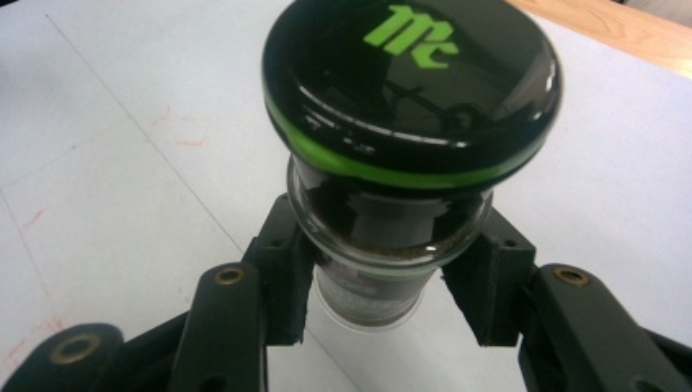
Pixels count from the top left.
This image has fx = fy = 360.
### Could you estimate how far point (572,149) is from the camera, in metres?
approx. 0.219 m

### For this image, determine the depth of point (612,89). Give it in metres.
approx. 0.243 m

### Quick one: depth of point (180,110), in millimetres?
approx. 260 mm

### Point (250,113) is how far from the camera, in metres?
approx. 0.254 m

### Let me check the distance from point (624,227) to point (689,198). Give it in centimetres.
approx. 4.5 cm

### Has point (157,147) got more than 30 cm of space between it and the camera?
nope

